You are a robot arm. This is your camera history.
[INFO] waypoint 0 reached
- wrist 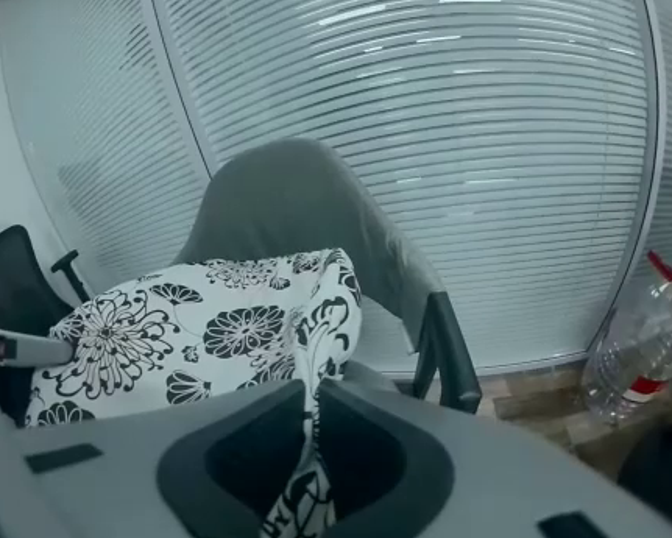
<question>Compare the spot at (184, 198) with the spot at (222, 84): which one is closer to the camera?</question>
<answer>the spot at (222, 84)</answer>
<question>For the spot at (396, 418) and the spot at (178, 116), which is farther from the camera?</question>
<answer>the spot at (178, 116)</answer>
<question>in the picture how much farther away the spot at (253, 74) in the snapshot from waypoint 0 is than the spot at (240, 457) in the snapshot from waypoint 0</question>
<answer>31.5 centimetres</answer>
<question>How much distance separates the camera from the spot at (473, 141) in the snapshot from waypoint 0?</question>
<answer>39.3 centimetres</answer>
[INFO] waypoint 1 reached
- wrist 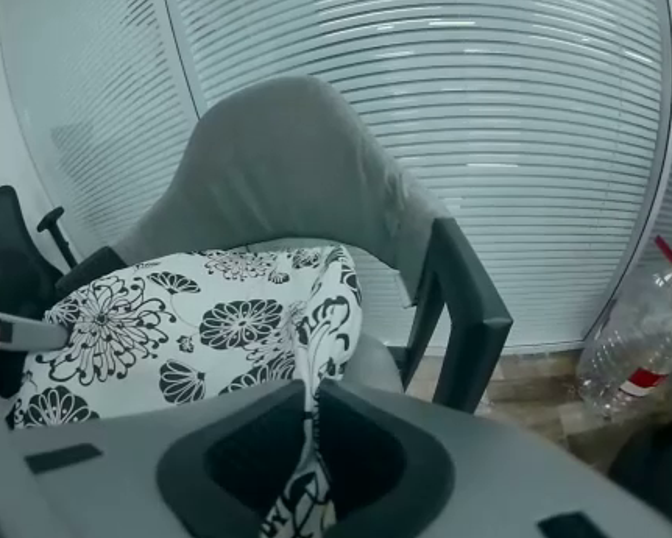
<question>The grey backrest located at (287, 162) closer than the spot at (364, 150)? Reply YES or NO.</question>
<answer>NO</answer>
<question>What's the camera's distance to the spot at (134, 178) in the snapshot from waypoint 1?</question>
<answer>54.8 centimetres</answer>
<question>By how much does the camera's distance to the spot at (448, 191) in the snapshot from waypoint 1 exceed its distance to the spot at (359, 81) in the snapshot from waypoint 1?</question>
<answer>8.3 centimetres</answer>
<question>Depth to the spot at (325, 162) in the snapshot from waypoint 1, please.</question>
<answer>31.8 centimetres</answer>
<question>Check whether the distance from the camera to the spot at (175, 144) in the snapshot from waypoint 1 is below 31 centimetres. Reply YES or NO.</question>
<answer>NO</answer>
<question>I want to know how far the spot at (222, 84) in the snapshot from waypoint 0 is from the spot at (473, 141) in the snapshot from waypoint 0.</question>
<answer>52.6 centimetres</answer>
